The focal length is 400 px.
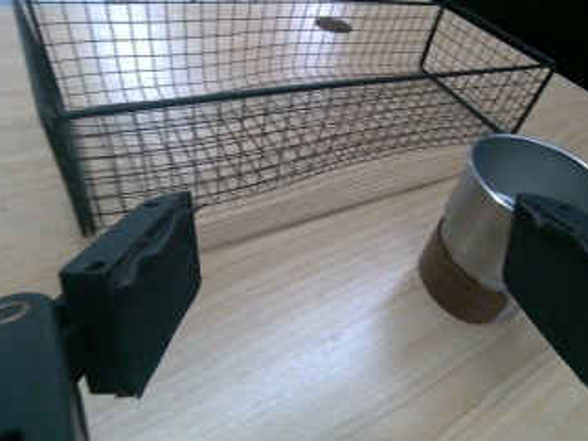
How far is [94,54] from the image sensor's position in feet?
1.224

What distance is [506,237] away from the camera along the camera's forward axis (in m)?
0.171

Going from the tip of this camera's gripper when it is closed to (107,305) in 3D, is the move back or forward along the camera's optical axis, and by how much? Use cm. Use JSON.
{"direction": "back", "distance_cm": 4.2}

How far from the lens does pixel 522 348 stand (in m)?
0.213

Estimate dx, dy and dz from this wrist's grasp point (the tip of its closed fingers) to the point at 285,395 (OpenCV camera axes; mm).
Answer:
(-23, 79, 75)

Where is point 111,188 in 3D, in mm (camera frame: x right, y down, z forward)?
(-114, -20, 260)

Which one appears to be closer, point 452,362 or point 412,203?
point 452,362

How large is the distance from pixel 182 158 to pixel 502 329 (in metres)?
0.235

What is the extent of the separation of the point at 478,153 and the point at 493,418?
0.440 feet

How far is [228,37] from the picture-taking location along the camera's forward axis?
440 mm

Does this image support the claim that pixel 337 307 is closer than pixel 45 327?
No

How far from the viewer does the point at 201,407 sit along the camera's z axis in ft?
0.588

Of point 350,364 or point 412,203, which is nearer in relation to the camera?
point 350,364

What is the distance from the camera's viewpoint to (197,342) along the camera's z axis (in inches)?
7.84

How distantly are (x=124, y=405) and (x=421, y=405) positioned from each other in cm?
13.5

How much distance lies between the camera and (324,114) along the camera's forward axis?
0.351 metres

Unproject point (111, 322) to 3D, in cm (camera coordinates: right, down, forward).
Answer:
(-3.0, 1.7, 6.9)

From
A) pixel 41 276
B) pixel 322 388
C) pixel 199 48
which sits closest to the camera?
pixel 322 388

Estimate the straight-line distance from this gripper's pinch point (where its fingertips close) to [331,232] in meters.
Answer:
0.148

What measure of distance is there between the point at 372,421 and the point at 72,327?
0.153m

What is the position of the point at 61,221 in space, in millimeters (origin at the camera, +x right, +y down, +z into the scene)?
(-133, 1, 240)

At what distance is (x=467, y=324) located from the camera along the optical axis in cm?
22.0

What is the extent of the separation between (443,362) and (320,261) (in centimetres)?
8.8

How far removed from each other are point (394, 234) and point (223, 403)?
14.8cm

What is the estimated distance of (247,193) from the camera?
0.897ft

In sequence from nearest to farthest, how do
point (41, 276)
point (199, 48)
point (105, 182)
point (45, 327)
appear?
point (45, 327)
point (41, 276)
point (105, 182)
point (199, 48)

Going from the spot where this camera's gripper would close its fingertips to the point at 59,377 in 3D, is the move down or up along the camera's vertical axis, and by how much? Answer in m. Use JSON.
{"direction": "down", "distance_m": 0.018}
